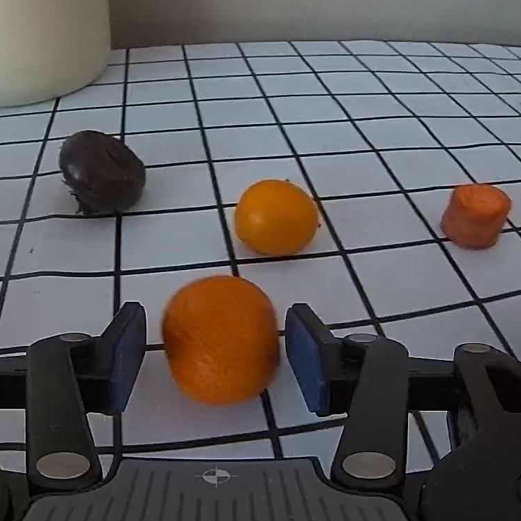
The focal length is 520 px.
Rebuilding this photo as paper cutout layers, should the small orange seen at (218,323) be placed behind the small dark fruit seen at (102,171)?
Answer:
No
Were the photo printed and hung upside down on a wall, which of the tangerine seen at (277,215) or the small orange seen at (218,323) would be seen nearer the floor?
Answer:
The tangerine
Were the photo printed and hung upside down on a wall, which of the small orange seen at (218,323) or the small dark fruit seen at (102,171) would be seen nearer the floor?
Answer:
The small dark fruit
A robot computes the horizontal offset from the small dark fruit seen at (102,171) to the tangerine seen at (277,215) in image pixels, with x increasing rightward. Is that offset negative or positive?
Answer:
Positive
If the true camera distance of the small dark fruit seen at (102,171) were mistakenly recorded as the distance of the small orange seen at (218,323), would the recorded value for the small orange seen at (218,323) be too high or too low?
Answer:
Too high
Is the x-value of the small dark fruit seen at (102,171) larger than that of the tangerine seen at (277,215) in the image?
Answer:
No
